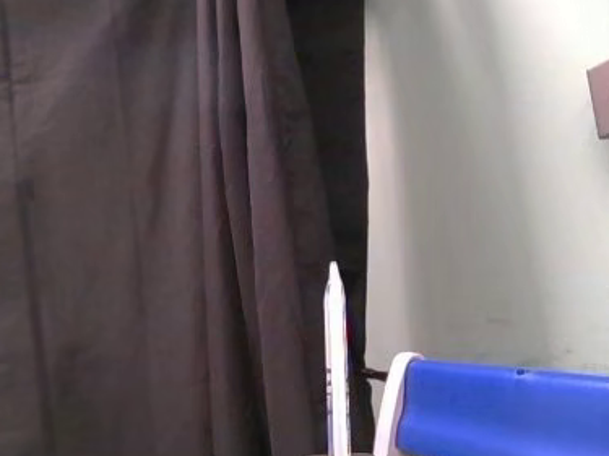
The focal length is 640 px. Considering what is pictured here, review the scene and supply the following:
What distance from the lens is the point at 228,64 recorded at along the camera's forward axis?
3.291 ft

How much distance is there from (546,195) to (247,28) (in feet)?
1.628

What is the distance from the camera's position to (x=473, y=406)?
1.375 feet

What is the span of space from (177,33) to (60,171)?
0.336 m

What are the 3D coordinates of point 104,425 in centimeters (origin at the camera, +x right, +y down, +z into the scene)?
(-34.5, 34.3, 109.2)

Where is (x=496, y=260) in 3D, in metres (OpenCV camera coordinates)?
(0.300, 0.051, 1.000)

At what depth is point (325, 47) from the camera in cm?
124.2

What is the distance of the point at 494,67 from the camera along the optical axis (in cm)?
98.2

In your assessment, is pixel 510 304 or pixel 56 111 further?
pixel 56 111

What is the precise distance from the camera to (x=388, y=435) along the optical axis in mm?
488

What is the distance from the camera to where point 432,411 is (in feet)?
1.501

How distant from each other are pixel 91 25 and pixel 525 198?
32.61 inches

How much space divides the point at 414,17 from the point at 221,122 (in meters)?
0.440

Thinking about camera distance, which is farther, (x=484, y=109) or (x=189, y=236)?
(x=189, y=236)

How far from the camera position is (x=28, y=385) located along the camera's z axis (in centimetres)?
109.4

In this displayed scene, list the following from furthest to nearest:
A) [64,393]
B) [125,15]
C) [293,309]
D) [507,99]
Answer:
[125,15], [64,393], [507,99], [293,309]

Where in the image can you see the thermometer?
(335, 362)

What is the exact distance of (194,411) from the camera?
3.490ft
